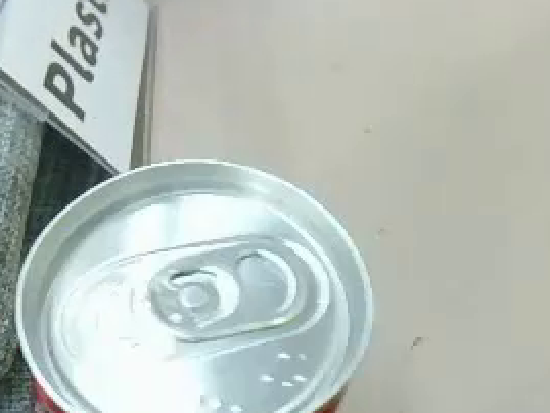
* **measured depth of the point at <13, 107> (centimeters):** 23
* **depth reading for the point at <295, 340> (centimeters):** 11
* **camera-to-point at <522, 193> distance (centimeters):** 24
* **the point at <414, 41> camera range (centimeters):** 30
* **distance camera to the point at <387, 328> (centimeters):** 23
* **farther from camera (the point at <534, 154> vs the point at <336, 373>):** point at <534, 154>
